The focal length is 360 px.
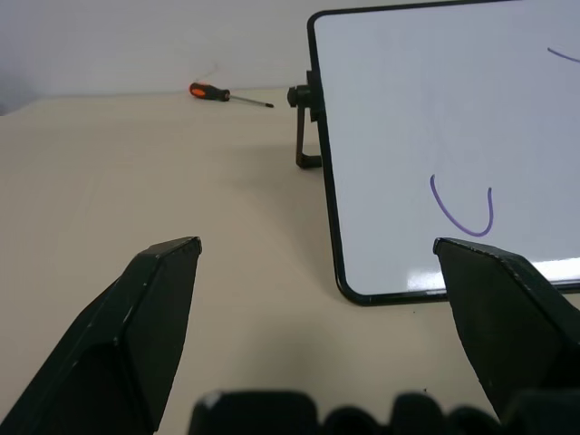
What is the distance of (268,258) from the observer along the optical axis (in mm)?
232

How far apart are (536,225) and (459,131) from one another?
0.219 feet

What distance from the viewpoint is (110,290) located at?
67 mm

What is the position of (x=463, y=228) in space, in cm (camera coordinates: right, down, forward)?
(9.2, 0.5, 18.8)

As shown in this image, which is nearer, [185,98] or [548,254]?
[548,254]

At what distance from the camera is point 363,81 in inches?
8.90

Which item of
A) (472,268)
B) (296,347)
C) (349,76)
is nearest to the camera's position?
(472,268)

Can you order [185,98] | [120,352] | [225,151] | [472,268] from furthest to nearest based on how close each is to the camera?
[185,98] > [225,151] > [472,268] > [120,352]

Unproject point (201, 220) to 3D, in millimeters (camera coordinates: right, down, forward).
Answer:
(-68, 1, 276)

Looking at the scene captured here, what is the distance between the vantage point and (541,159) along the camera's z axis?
0.655 feet

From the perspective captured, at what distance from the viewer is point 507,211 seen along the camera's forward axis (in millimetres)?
190

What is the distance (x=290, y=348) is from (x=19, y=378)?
14.0cm

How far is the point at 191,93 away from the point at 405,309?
1.434 ft

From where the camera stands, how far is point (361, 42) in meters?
0.24

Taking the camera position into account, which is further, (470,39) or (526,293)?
(470,39)

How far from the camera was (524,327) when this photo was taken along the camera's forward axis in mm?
67

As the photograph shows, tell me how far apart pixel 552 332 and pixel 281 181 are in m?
0.26

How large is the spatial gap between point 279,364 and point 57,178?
0.30 m

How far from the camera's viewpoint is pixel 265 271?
0.22 m

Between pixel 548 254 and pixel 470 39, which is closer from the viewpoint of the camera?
pixel 548 254

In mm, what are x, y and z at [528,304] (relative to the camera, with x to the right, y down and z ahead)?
(45, 16, 66)

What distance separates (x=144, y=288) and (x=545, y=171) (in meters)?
0.22

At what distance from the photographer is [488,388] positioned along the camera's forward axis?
0.254 feet
